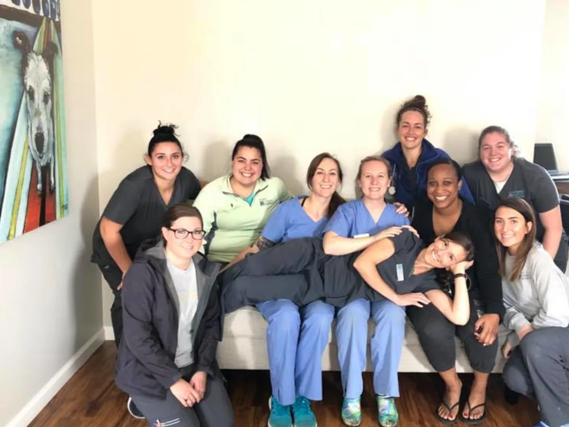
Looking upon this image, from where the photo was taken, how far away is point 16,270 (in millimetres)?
2355

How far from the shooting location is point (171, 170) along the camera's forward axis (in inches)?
109

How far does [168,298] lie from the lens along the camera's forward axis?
220 centimetres

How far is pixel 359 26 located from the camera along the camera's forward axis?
311 cm

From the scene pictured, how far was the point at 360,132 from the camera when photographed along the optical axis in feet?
10.5

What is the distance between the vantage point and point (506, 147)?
2817 mm

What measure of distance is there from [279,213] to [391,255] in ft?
1.91

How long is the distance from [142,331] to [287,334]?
605 mm

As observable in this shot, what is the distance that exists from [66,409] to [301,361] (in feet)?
3.56

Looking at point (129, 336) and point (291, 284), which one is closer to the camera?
point (129, 336)

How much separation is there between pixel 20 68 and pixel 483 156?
2182 mm

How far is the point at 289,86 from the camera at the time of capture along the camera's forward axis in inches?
125

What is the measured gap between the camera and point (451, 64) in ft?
10.2

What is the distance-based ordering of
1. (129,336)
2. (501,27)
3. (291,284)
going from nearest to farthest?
(129,336) → (291,284) → (501,27)

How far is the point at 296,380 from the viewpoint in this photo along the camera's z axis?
245cm

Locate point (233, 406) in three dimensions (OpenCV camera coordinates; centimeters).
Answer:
(-23, 89, 261)

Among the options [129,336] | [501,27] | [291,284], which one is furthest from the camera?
[501,27]

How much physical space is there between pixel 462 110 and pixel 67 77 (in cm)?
210

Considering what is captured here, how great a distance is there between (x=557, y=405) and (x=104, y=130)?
265cm

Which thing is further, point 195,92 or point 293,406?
point 195,92

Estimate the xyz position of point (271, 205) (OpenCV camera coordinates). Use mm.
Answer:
(-67, -42, 2921)

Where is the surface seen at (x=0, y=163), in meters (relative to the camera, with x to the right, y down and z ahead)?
(-1.05, -0.18, 2.14)

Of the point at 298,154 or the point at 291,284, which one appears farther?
the point at 298,154
